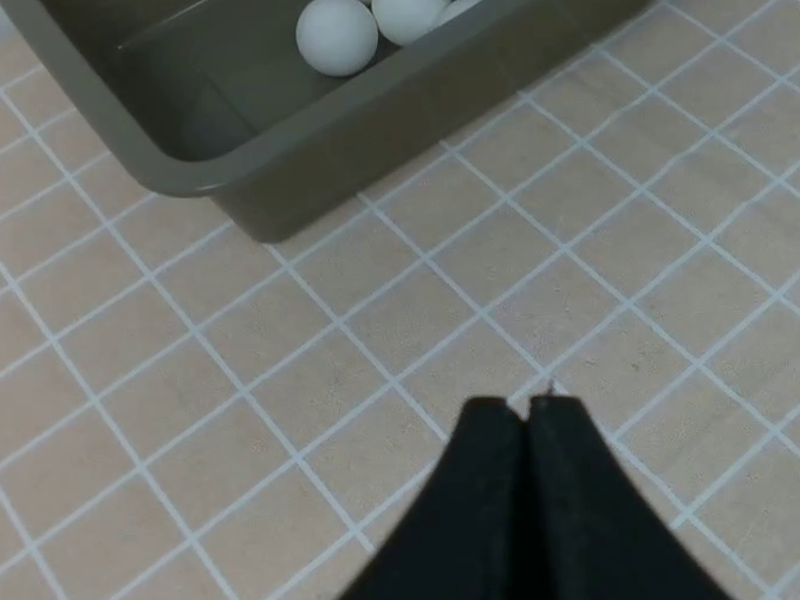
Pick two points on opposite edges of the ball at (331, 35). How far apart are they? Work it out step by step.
Actual span ~ 3.9 cm
Endpoints: (296, 35), (377, 35)
Span in pixels = 377 - 296 = 81 px
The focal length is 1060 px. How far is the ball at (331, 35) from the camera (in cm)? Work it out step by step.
Depth = focal length * actual span / span in pixels = 1060 * 3.9 / 81 = 51.0 cm
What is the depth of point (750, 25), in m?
0.541
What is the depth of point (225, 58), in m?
0.551
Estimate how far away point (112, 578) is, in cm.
39.5
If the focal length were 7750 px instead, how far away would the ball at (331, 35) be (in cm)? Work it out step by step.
Depth = focal length * actual span / span in pixels = 7750 * 3.9 / 81 = 373.1 cm
